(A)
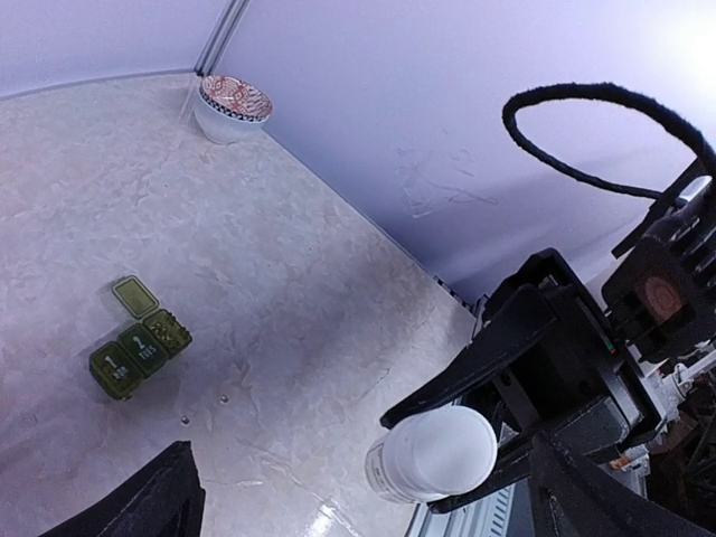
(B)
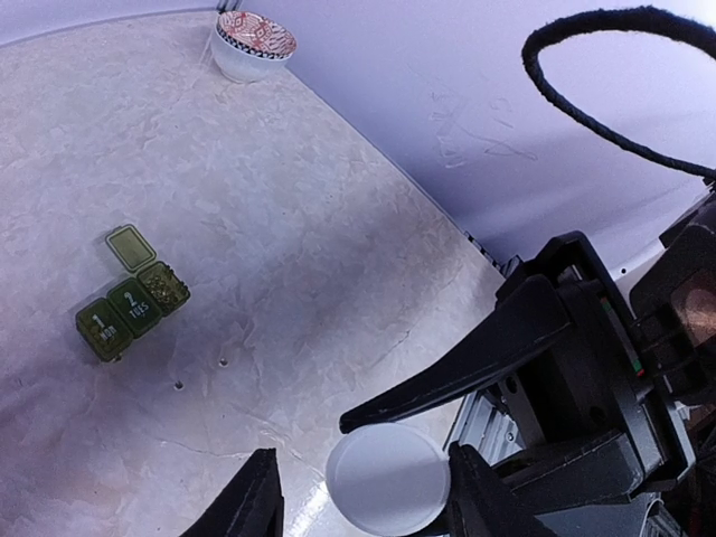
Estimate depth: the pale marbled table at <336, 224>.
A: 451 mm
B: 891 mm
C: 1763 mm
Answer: A
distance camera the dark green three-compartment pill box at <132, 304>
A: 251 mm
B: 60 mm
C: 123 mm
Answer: A
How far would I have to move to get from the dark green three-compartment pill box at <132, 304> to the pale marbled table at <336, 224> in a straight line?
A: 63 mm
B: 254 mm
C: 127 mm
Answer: B
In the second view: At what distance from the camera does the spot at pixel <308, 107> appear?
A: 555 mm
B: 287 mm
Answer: A
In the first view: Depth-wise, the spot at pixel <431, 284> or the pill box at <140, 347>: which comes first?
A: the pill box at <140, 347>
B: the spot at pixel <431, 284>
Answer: A
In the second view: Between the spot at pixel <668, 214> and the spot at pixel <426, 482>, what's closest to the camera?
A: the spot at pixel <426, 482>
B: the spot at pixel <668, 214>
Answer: A
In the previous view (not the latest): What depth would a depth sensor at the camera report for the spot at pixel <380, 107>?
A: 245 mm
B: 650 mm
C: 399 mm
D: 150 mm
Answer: B
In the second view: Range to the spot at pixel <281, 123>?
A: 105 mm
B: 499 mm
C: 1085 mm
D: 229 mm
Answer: B
